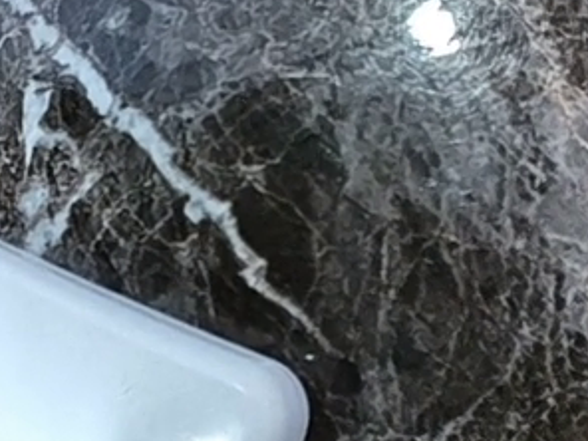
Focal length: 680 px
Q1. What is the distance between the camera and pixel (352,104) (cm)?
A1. about 11.9 cm

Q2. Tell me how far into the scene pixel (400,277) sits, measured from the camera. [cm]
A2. about 11.1 cm

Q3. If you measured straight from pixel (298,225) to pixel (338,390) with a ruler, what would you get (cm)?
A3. about 2.9 cm

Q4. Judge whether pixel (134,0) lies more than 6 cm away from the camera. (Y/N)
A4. Y

